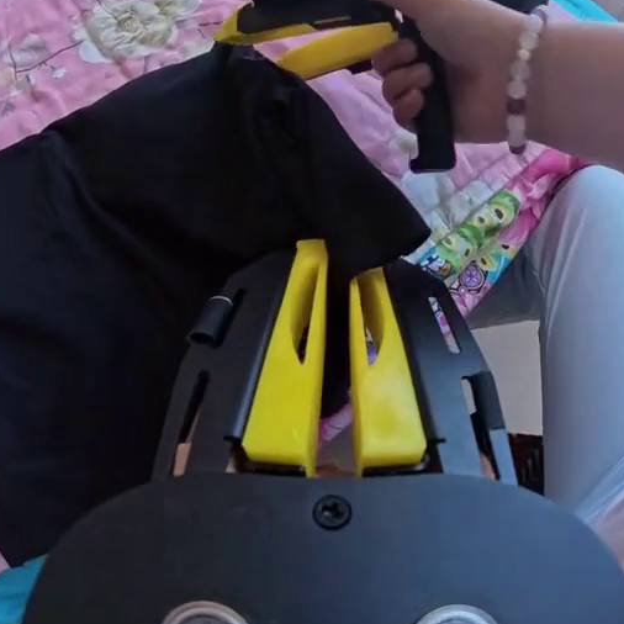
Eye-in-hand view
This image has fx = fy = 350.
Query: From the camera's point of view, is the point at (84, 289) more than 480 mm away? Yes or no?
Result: No
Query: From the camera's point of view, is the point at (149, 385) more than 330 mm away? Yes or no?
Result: No
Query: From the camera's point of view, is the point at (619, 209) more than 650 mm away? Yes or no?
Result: No
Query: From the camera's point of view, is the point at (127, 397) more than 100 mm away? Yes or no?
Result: Yes
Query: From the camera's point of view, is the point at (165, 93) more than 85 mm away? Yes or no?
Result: Yes
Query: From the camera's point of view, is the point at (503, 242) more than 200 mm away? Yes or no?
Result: Yes
